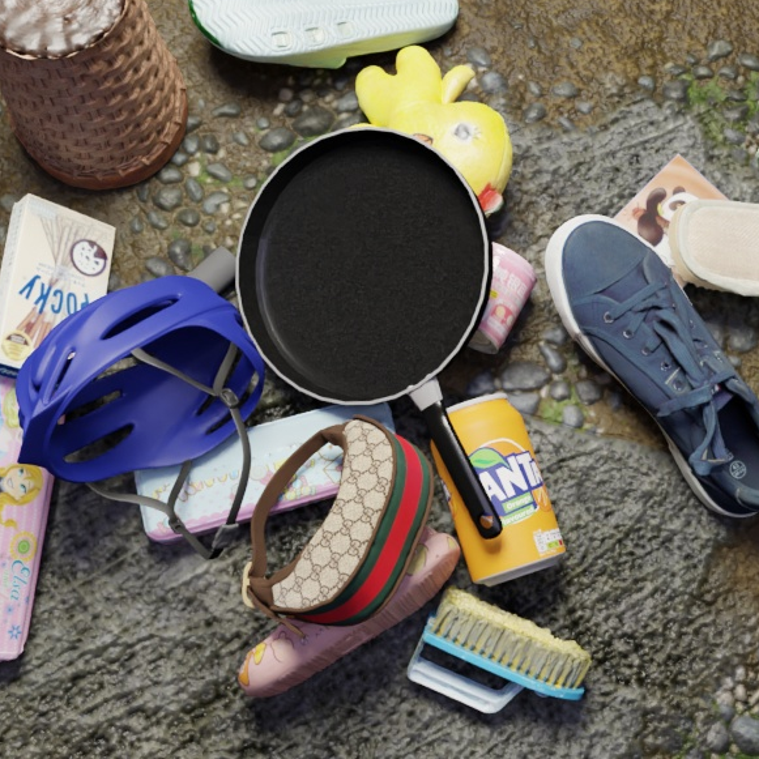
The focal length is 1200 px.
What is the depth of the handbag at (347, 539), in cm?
90.0
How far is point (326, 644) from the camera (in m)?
0.90
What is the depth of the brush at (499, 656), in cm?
95.0
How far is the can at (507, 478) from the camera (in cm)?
97.2
